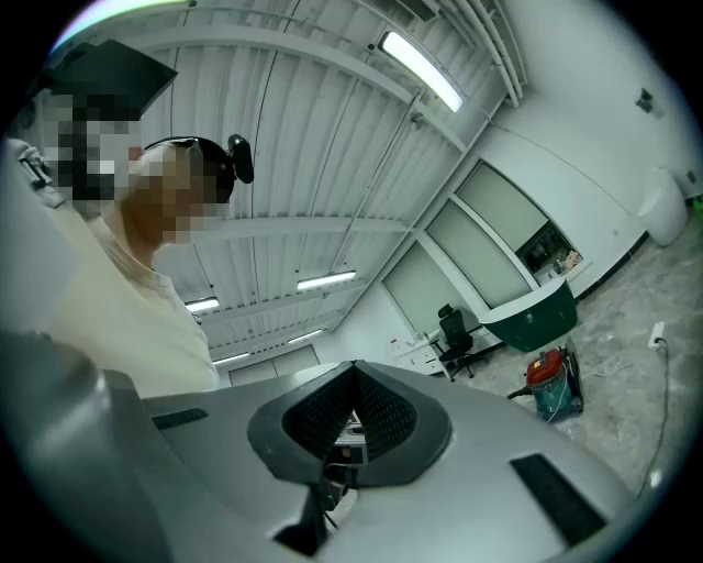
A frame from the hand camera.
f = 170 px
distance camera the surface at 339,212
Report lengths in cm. 225 centimetres.
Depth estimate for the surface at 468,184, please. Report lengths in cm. 226 centimetres.
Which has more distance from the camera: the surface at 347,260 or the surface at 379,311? The surface at 379,311.
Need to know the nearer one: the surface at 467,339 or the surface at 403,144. The surface at 403,144.
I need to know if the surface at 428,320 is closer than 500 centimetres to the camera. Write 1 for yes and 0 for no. 1
